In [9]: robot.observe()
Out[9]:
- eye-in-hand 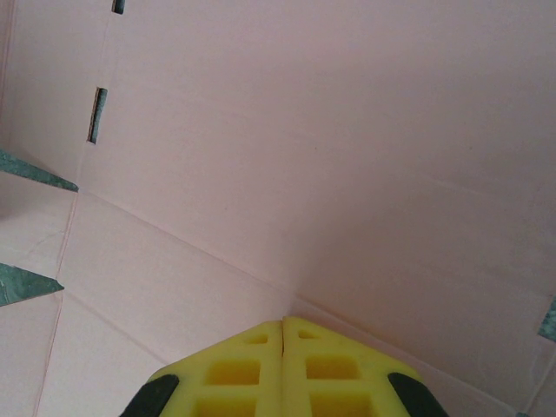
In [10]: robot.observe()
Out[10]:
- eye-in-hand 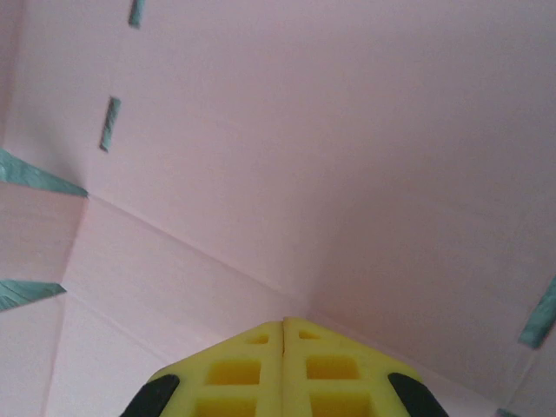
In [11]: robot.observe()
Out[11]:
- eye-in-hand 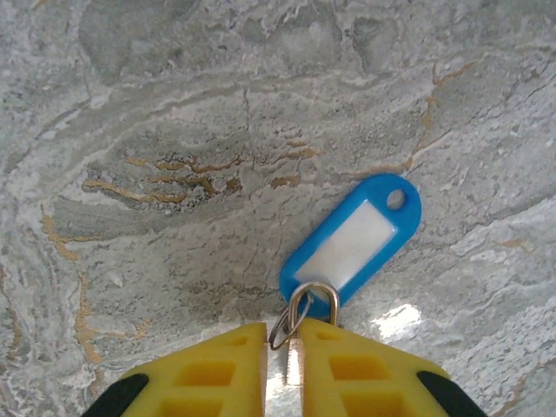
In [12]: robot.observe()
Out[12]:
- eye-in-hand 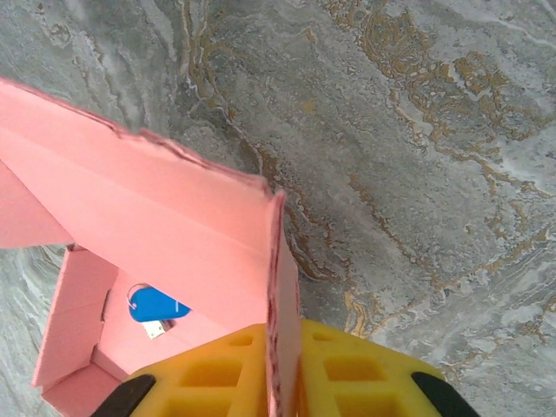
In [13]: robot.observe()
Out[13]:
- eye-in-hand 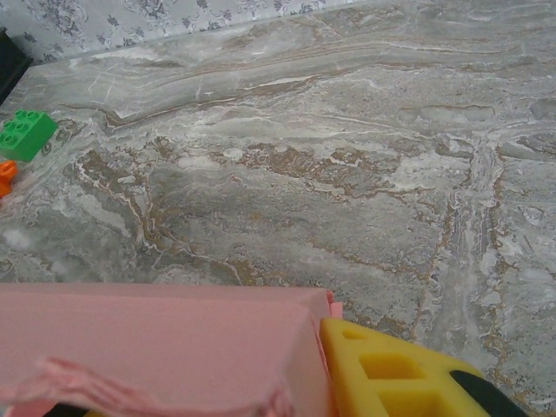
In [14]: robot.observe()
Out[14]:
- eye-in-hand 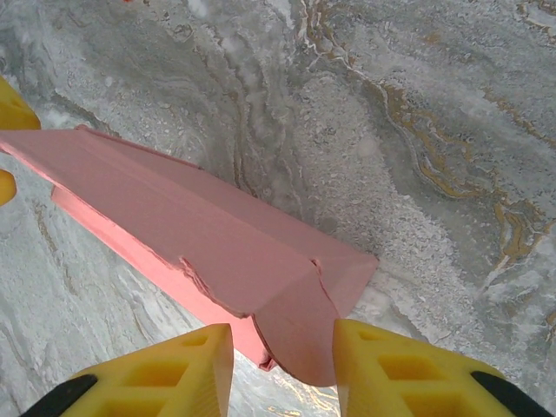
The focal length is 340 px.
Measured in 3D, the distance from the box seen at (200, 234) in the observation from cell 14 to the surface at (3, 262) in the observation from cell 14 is 38.8 centimeters.
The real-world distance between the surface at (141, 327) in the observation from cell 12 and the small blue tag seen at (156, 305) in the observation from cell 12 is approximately 3.0 centimeters.
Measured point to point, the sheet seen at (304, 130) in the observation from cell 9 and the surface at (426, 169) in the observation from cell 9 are 3.2 centimeters apart.
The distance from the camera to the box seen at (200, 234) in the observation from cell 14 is 10.8 centimeters.
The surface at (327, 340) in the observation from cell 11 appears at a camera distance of 8.0 centimeters.
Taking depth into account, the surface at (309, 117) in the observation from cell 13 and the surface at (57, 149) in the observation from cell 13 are 24.3 centimeters apart.
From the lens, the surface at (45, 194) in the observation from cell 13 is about 29.4 centimeters away.
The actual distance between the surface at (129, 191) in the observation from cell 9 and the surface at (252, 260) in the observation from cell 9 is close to 5.1 centimeters.
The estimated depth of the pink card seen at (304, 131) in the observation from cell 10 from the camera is 9.8 centimeters.
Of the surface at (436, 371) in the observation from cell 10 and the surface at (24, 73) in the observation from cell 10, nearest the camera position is the surface at (436, 371) in the observation from cell 10.
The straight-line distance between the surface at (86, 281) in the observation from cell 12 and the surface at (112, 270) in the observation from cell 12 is 1.9 centimeters.
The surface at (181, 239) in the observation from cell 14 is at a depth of 10.1 centimeters.
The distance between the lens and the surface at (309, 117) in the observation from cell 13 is 28.6 centimeters.
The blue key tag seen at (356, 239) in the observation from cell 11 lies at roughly 9.6 centimeters from the camera.
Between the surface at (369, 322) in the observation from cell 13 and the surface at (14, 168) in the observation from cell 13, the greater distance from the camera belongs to the surface at (14, 168) in the observation from cell 13.
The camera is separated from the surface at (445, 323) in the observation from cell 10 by 8.9 centimeters.
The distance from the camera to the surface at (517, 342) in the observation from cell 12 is 16.2 centimeters.
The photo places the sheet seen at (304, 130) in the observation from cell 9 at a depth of 9.1 centimeters.
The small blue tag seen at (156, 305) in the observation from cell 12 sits 22.1 centimeters from the camera.
